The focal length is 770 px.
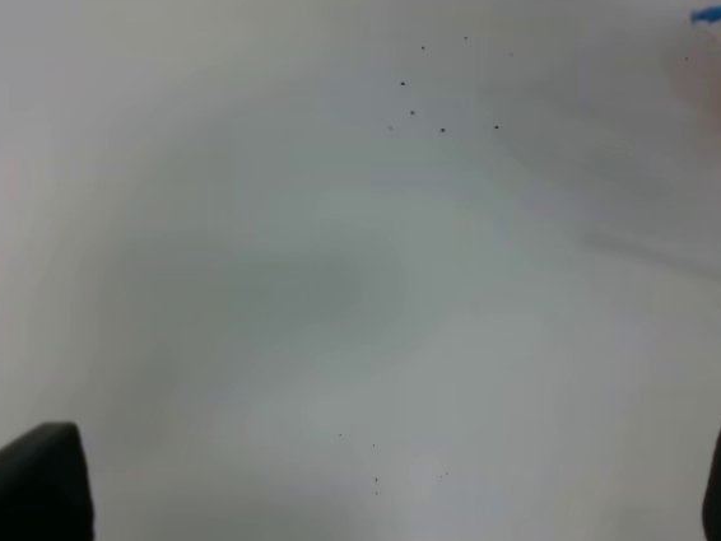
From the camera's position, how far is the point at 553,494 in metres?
0.358

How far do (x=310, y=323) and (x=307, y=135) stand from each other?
0.131 m

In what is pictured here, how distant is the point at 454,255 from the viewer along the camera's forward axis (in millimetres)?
430

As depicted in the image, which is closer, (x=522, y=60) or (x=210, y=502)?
(x=210, y=502)

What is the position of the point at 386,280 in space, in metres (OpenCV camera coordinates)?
(0.014, 0.006, 0.420)

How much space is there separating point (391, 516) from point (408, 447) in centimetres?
3.4

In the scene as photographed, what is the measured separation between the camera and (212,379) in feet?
1.270

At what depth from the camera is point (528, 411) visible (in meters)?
0.380

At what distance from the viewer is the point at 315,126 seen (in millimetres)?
478

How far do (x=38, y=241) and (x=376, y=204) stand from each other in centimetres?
18.7

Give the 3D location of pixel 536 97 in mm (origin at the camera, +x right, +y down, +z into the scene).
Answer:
(113, -110, 495)

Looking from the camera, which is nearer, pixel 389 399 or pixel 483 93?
pixel 389 399

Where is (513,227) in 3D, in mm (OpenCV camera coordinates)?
(88, -25, 441)

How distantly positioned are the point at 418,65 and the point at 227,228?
0.173 m

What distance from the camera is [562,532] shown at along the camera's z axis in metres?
0.349

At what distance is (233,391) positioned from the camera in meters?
0.384

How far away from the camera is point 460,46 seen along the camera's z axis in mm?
518

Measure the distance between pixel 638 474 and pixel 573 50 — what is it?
0.945ft

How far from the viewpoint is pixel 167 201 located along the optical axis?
44.6cm
